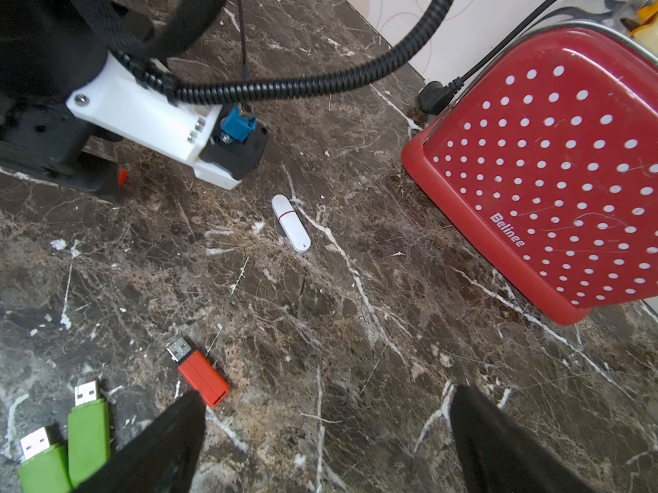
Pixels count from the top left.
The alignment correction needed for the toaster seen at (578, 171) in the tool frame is 8.0 in right and 1.4 in up.
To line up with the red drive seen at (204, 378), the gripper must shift left.
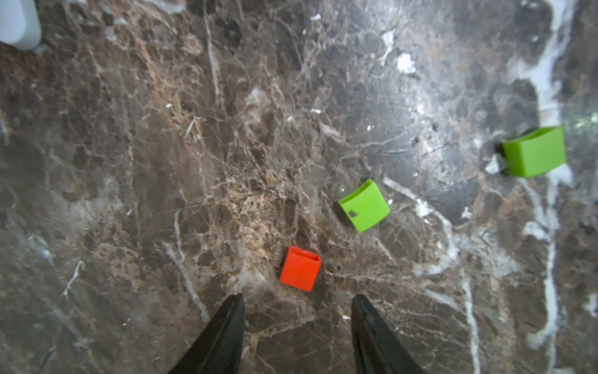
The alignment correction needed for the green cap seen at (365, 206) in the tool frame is 1.3 in right and 1.4 in up.
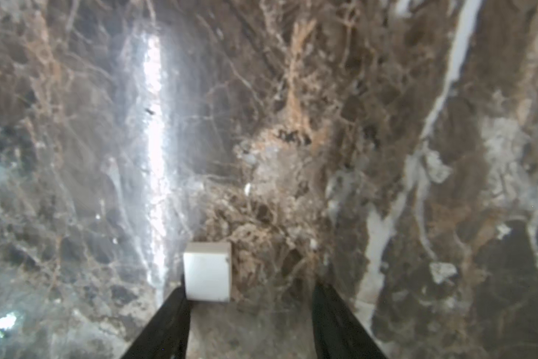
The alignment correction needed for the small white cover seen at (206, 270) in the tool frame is 0.7 in left and 0.4 in up.
